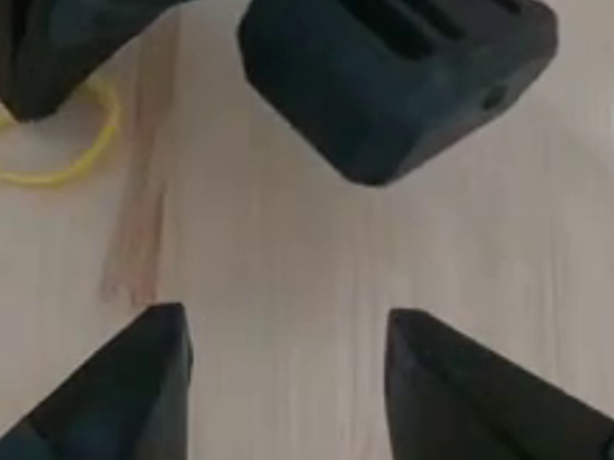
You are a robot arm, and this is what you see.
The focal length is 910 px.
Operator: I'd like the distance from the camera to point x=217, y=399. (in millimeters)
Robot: 207 millimeters
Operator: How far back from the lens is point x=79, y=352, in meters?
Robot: 0.208 meters
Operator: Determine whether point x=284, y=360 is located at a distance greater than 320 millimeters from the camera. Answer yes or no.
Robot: No
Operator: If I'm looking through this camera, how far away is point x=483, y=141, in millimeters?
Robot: 231 millimeters
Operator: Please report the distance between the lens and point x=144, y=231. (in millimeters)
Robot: 218 millimeters
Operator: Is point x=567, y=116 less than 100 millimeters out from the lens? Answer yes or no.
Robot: No
